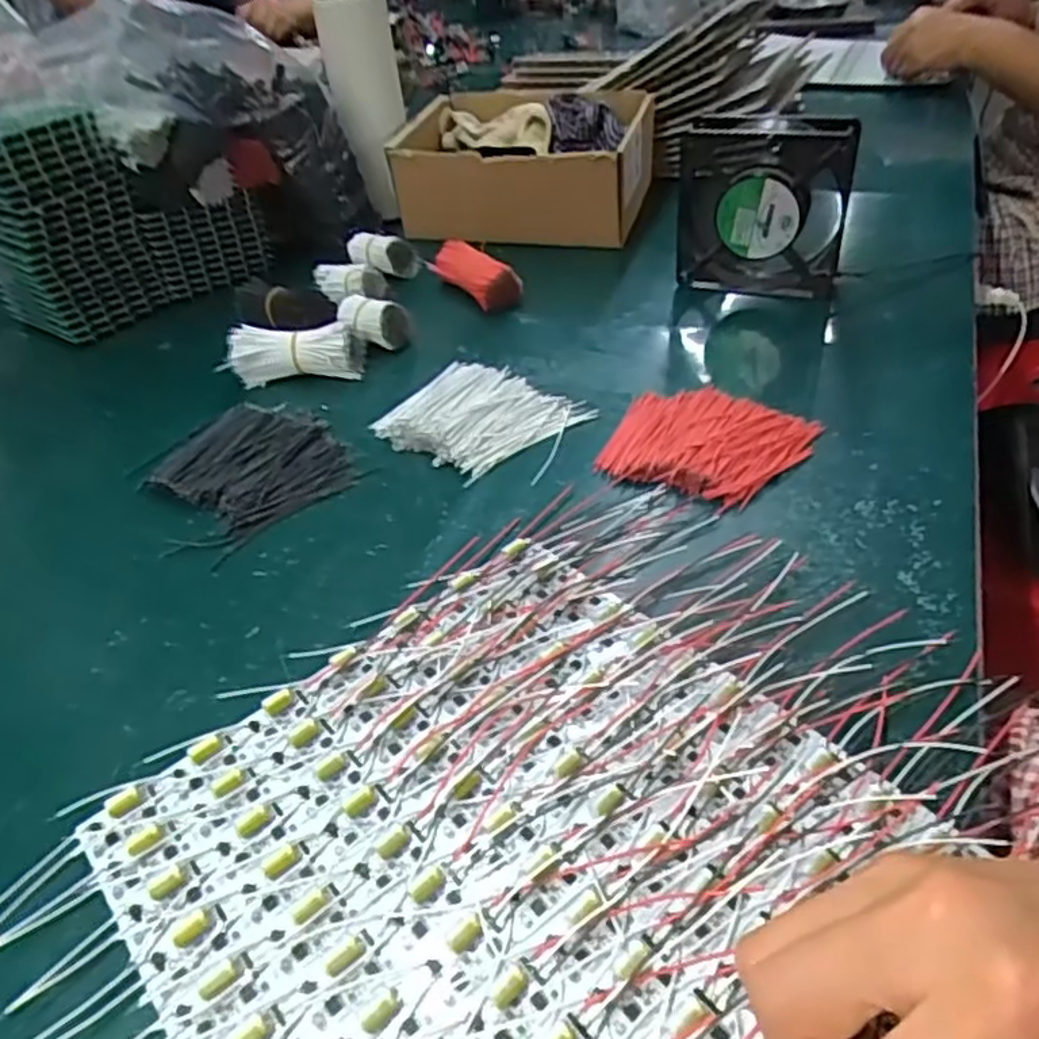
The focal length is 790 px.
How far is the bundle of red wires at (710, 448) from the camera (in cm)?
46.8
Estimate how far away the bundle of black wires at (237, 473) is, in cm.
48.3
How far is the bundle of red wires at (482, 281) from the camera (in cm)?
64.0
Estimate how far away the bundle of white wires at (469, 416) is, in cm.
50.9
